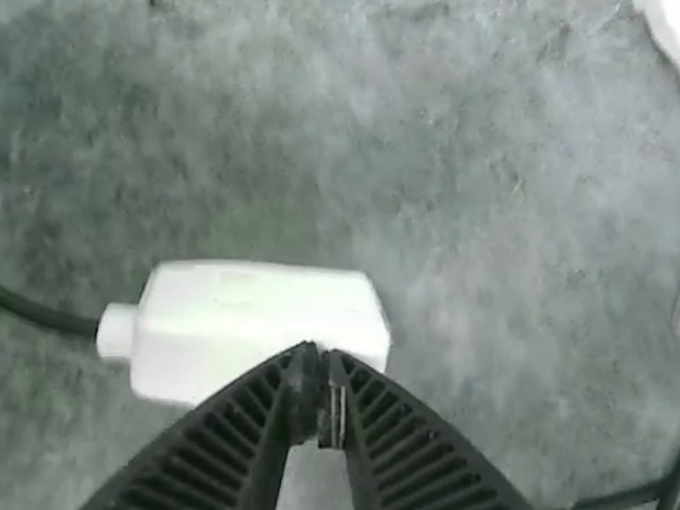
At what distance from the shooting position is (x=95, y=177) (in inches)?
5.61

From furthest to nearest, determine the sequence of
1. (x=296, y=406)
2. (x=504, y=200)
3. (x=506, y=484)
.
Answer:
(x=504, y=200)
(x=296, y=406)
(x=506, y=484)

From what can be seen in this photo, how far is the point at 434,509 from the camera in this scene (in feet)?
0.285

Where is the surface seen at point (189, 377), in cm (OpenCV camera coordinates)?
(-3.2, 2.6, 13.6)

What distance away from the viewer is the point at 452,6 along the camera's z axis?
0.514 ft

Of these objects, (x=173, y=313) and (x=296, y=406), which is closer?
(x=296, y=406)

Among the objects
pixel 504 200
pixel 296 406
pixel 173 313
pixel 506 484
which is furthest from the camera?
pixel 504 200

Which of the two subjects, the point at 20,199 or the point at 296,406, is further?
the point at 20,199

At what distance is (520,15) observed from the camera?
6.27 inches

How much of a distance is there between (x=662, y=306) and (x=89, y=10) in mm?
157

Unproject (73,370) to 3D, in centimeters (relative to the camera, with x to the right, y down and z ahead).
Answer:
(-5.9, 2.6, 14.1)

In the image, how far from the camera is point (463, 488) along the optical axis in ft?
0.298

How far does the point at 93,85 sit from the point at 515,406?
0.411ft

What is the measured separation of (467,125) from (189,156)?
0.068 meters

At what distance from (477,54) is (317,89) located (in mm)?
41

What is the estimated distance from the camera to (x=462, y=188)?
0.511 feet

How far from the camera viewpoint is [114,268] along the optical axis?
0.143 metres

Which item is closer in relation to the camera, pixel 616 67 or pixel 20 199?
pixel 20 199

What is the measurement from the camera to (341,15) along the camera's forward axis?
152 mm

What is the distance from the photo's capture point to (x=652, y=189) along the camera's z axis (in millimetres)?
164

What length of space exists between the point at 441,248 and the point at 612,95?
2.38 inches

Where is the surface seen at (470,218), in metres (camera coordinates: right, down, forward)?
(0.032, -0.009, 0.156)
